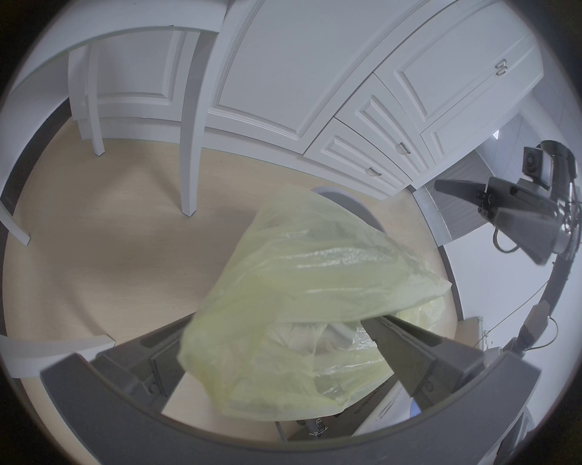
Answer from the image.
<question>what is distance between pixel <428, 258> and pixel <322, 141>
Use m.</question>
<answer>1.538 m.</answer>
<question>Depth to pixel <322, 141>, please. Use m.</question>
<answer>0.506 m.</answer>
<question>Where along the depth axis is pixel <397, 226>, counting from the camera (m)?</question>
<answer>1.018 m.</answer>
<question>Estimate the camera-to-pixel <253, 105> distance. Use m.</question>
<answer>0.347 m.</answer>
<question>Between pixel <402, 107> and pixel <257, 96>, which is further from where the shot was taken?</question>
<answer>Pixel <402, 107>.</answer>
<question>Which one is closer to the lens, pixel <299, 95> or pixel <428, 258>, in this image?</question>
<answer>Pixel <299, 95>.</answer>
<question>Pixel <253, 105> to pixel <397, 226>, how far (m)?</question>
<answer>1.153 m.</answer>
